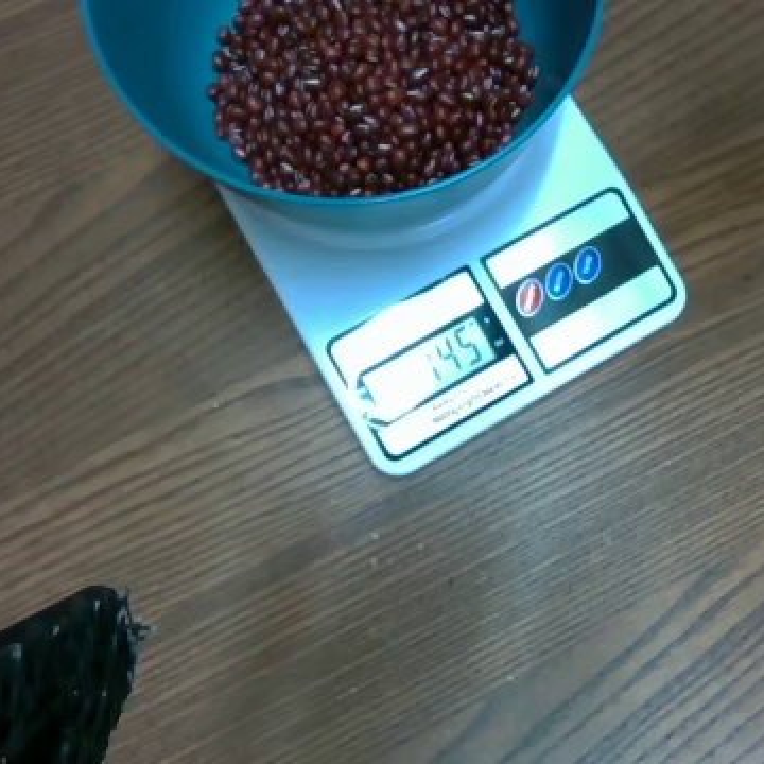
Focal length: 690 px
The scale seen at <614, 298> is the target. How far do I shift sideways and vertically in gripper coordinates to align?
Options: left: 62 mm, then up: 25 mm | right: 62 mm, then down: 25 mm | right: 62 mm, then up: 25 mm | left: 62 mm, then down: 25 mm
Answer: right: 62 mm, then down: 25 mm
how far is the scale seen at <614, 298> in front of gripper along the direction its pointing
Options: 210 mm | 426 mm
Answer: 210 mm
